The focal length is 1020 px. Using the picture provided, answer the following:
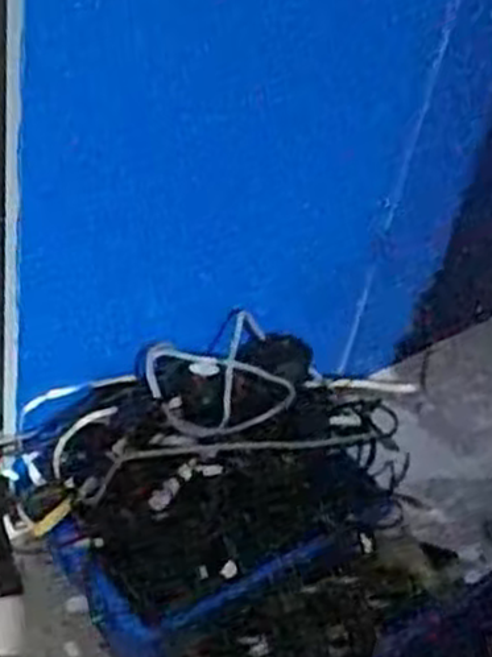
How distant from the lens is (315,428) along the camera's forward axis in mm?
917

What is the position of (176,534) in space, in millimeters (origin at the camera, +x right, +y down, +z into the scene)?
(-62, 182, 895)

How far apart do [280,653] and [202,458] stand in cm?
18.0

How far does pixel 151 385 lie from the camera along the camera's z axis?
3.083 feet

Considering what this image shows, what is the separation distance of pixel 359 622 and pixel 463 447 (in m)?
0.295

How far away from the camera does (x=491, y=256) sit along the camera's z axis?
1.160 meters

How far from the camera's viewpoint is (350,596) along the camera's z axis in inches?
35.54

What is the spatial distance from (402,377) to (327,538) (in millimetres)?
359

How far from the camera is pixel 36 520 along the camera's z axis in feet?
2.912

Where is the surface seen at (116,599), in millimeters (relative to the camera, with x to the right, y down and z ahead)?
(-113, 237, 882)

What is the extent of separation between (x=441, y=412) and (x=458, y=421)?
0.071 feet

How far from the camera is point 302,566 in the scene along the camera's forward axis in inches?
35.45

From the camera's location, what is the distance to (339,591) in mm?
902

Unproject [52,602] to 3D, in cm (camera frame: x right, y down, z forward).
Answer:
(-17.0, 24.0, 88.1)

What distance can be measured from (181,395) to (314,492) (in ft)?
0.481

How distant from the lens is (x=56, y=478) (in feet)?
2.953

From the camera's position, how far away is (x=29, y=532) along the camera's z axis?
0.887m

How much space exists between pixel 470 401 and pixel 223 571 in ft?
1.324
